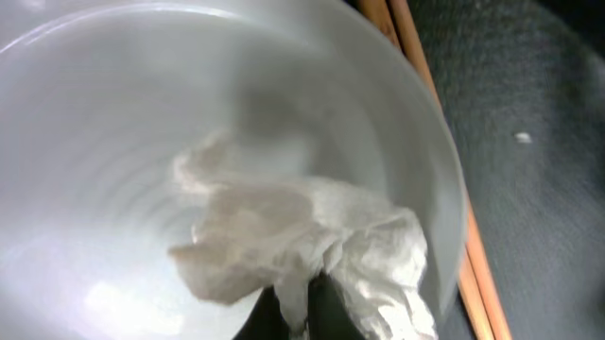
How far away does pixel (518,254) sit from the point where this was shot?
5.4 inches
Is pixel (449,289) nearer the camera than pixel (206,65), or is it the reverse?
Pixel (206,65)
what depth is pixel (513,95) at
4.4 inches
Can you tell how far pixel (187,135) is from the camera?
4.0 inches
